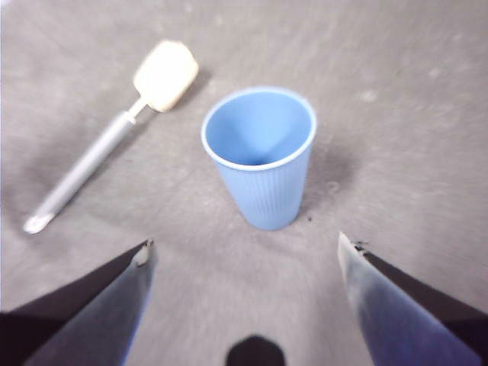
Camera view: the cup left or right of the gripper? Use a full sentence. In the photo, the cup is found to the right of the gripper.
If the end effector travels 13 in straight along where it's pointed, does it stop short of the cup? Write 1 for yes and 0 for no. 0
